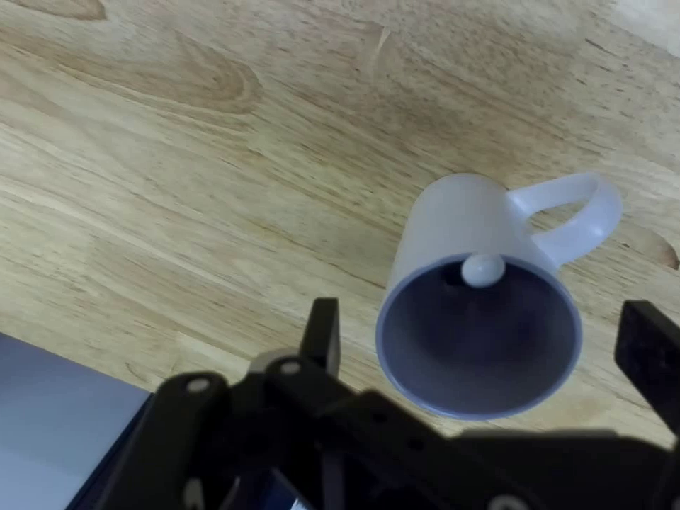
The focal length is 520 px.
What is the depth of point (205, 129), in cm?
31.9
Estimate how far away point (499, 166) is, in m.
0.310
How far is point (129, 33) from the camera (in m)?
0.298
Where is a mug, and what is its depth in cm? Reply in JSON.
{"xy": [477, 326], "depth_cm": 27.4}
